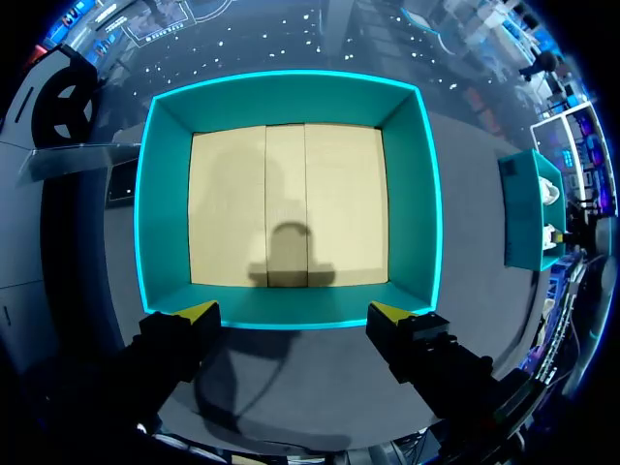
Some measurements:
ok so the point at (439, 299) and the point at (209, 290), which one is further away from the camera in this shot the point at (439, 299)
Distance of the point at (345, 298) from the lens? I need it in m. approx. 0.272 meters
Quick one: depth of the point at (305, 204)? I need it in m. approx. 0.333 meters
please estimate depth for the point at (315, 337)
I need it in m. approx. 0.341 meters
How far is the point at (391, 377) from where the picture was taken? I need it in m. approx. 0.350 meters
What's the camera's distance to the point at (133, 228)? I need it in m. approx. 0.326 meters
